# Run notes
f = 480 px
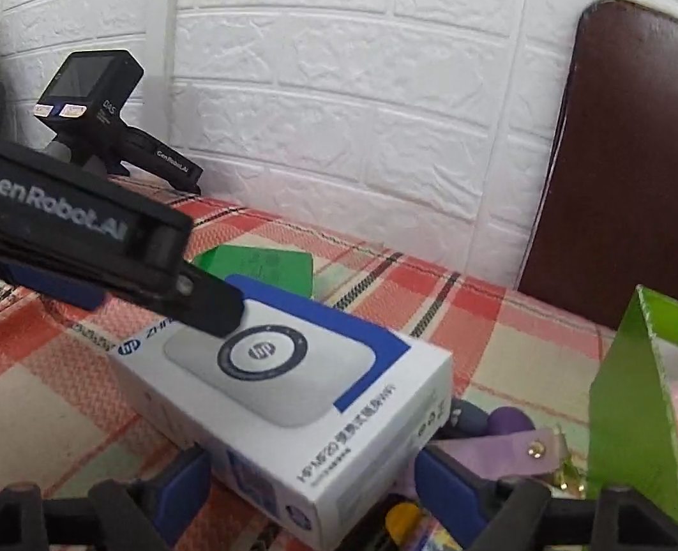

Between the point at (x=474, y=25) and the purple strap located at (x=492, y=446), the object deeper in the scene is the point at (x=474, y=25).
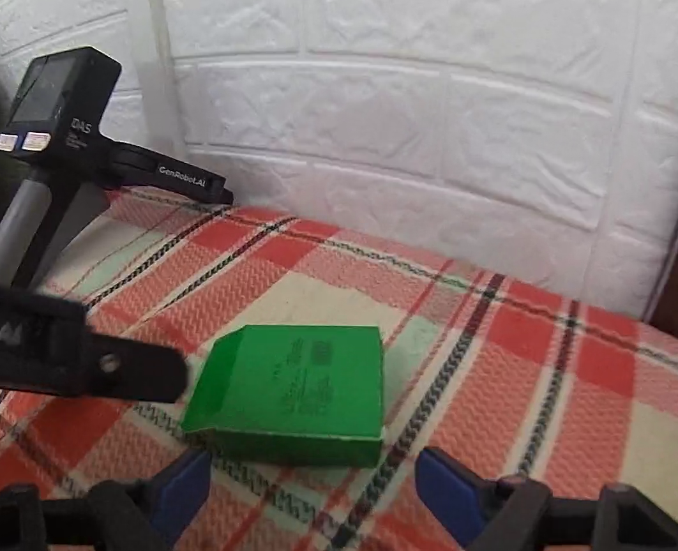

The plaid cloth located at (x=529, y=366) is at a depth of 208 millimeters.
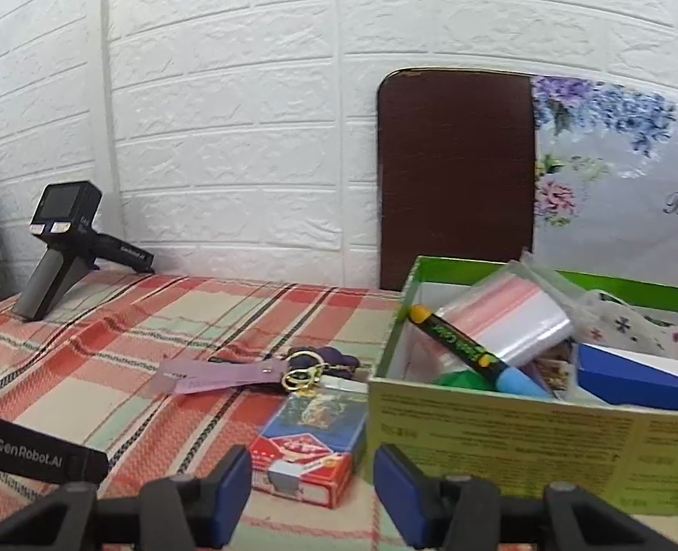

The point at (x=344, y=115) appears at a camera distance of 520 millimeters.
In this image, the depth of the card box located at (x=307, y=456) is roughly 244 millimeters.
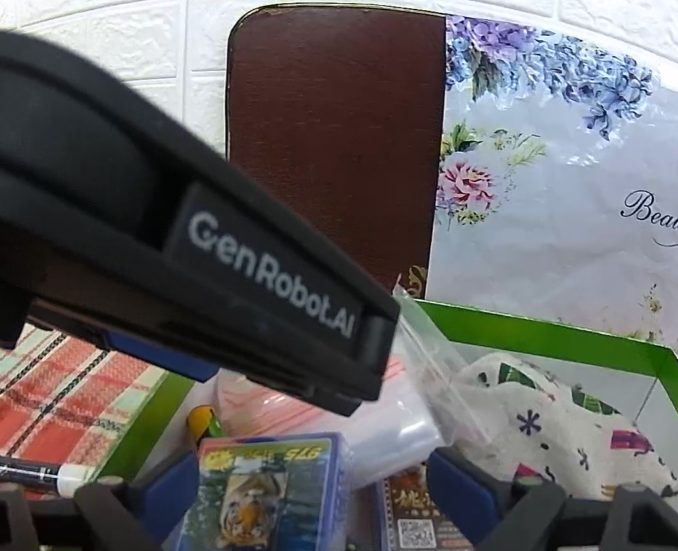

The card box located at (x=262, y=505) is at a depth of 144 millimeters.
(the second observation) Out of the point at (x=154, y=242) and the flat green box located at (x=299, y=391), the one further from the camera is the point at (x=154, y=242).
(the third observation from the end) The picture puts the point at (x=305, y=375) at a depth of 177 millimeters.
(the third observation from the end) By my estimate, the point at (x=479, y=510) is 90 millimeters from the camera.
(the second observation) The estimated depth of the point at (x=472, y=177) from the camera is 274 millimeters.
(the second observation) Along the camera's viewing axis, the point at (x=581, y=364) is 209 millimeters out.
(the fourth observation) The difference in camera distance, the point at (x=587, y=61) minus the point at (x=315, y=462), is 147 millimeters.
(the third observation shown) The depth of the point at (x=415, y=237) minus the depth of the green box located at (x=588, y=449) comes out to 327 millimeters.
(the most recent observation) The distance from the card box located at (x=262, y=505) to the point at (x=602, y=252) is 333 millimeters.
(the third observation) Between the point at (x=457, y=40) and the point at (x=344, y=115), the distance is 155 millimeters.
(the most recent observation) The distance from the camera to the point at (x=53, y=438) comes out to 232 millimeters.
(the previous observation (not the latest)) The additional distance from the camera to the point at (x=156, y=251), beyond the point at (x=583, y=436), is 439 millimeters.
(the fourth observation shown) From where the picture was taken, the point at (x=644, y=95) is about 297 millimeters away.
